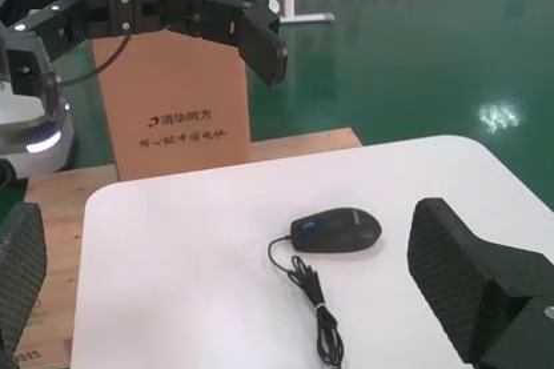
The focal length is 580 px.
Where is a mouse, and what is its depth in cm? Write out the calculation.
Position in the image: (338, 229)
Opposite edges: (290, 230), (381, 230)
Apparent span = 381 - 290 = 91 px
Physical span ≈ 10.4 cm
Distance = focal length · physical span / apparent span = 580 · 10.4 / 91 = 66.3 cm
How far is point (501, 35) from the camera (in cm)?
264.5
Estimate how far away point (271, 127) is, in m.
2.179
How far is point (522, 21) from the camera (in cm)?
273.1
